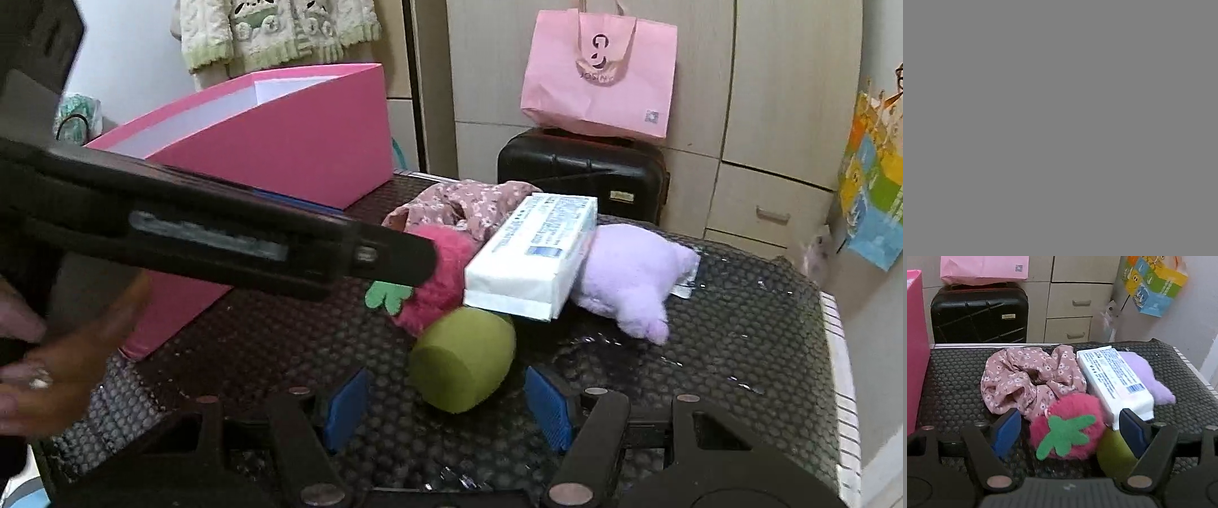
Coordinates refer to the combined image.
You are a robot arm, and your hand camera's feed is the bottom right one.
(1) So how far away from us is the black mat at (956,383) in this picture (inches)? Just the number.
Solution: 9.7
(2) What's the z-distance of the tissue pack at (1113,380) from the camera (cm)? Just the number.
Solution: 20.8
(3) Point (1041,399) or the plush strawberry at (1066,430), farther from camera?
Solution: point (1041,399)
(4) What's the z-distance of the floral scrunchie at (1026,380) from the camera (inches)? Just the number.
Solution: 8.5
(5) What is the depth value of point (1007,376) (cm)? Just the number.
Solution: 22.6
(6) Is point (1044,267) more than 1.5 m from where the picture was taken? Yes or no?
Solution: No
